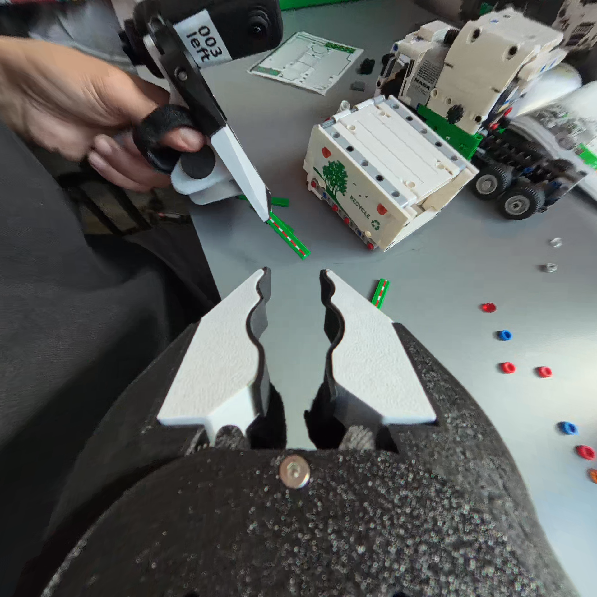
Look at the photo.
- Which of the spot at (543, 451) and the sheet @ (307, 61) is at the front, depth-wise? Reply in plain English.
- the spot at (543, 451)
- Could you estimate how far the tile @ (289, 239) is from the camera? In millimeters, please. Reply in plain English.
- It's about 200 millimetres away.
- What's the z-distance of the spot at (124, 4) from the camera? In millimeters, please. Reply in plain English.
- That's 416 millimetres.
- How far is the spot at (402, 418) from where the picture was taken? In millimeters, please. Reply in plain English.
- 63 millimetres from the camera.
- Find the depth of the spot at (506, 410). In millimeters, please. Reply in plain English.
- Maybe 167 millimetres.
